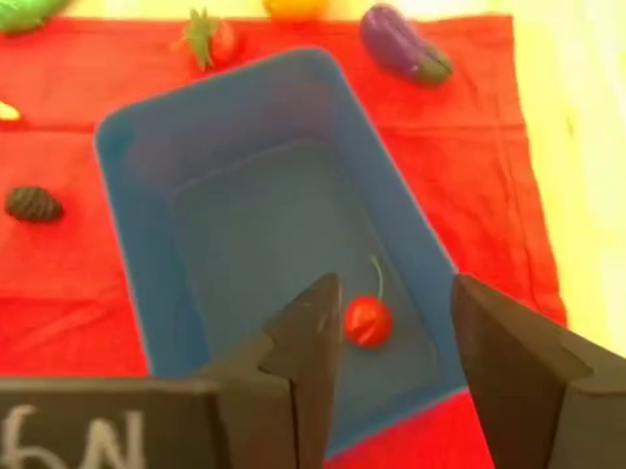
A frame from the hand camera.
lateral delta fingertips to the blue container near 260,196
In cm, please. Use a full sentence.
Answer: For the fingers to line up with the blue container near 260,196, the hand should shift 6.9 cm left.
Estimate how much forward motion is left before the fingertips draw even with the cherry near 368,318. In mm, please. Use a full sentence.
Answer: In the gripper's forward direction, the gap from the tips to the cherry near 368,318 measures 89 mm.
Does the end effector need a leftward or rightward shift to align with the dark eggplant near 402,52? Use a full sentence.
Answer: Horizontally, the dark eggplant near 402,52 is offset from the gripper to the right.
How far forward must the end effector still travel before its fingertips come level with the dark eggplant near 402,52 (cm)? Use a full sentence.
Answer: The remaining forward travel before the fingers are even with the dark eggplant near 402,52 is 21.5 cm.
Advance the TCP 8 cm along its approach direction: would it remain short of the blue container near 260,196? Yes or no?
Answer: yes
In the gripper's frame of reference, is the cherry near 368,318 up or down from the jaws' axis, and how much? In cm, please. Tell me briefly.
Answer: Move the gripper 6.0 cm down.
